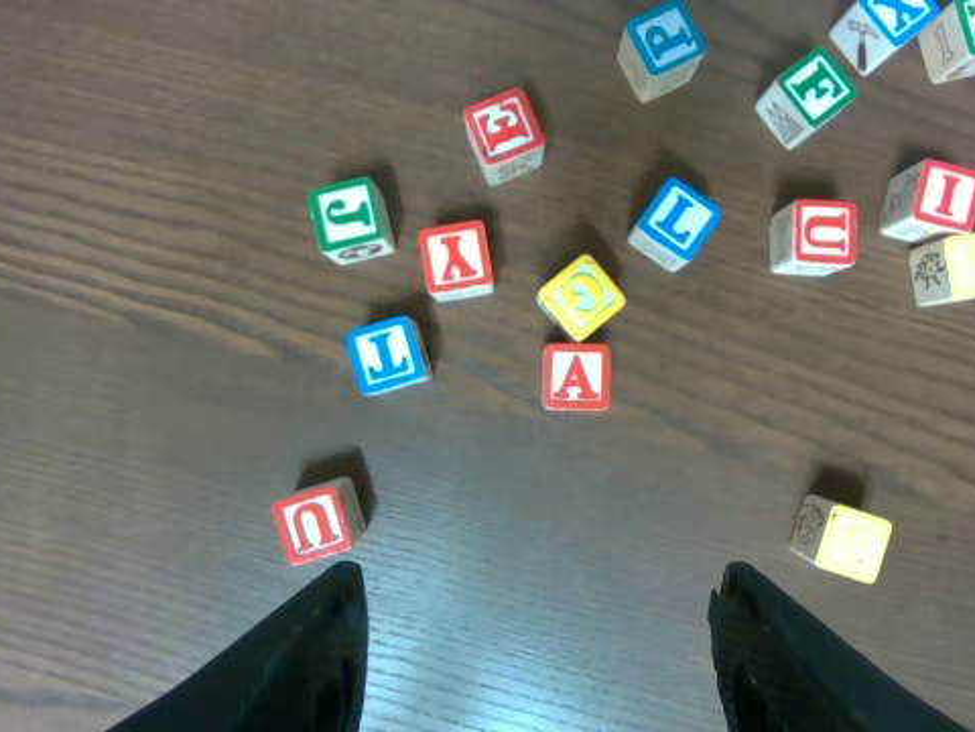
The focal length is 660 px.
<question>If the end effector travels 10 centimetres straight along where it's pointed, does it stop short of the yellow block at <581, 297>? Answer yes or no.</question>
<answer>Yes.</answer>
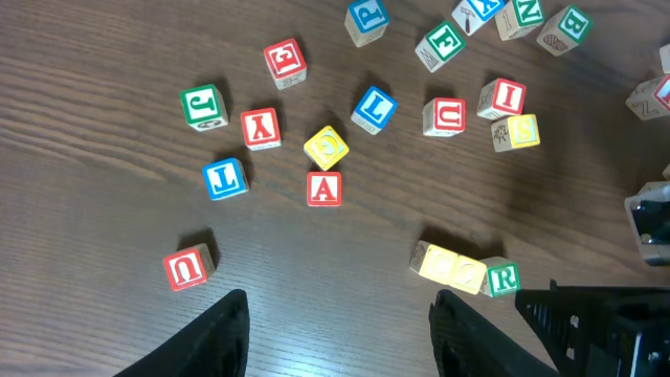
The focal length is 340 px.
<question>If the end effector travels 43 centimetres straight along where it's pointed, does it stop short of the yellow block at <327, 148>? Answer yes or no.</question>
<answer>No.</answer>
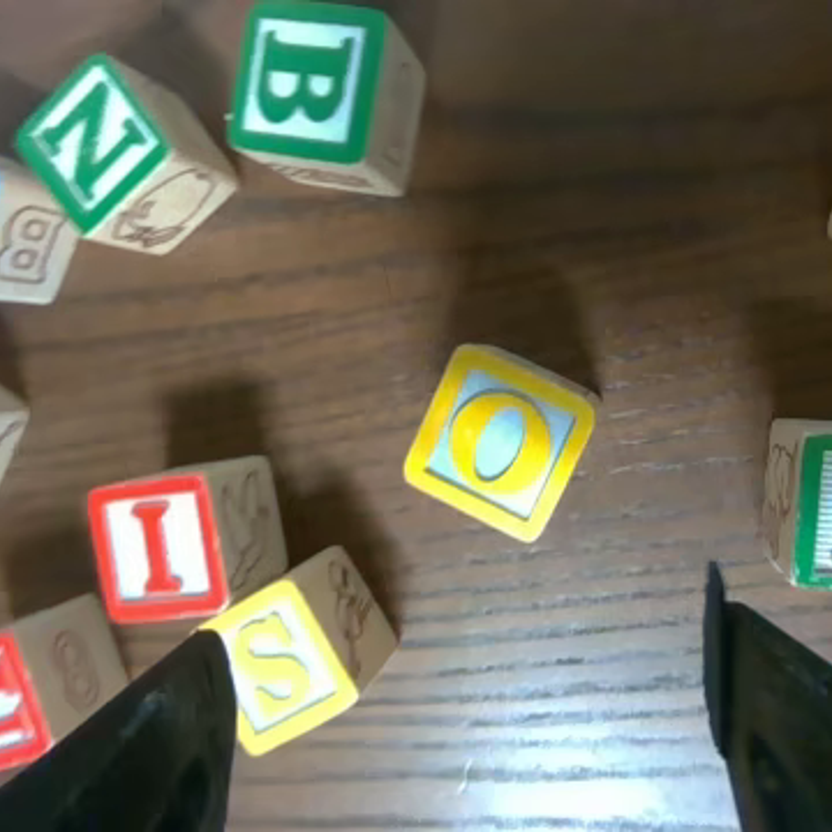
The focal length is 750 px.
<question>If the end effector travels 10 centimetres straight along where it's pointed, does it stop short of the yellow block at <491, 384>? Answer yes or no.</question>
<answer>No.</answer>
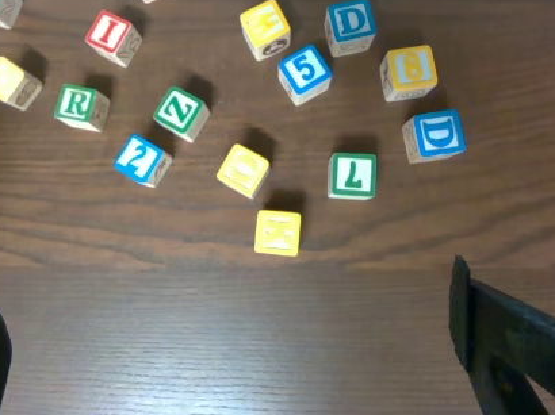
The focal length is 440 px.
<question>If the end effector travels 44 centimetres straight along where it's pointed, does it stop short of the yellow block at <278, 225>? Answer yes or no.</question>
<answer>No.</answer>
